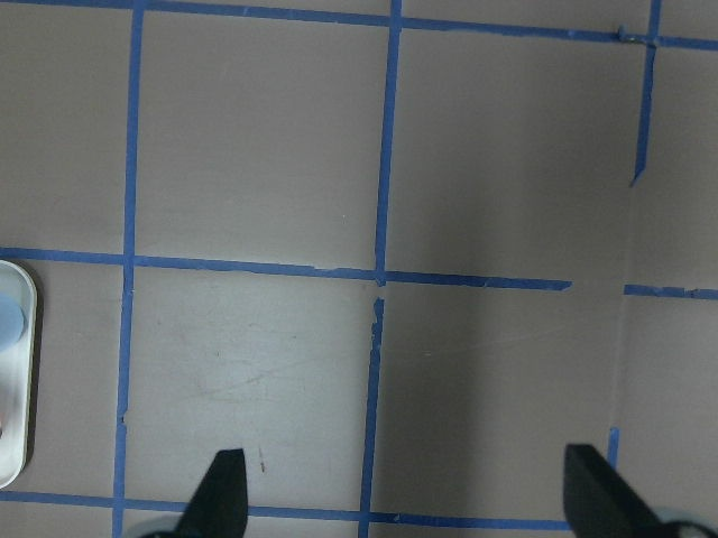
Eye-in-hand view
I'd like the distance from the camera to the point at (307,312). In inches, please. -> 19.7 inches
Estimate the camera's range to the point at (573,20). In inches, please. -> 19.3 inches
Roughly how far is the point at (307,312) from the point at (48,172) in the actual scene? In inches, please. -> 10.9 inches
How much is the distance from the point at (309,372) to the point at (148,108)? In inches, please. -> 11.5 inches
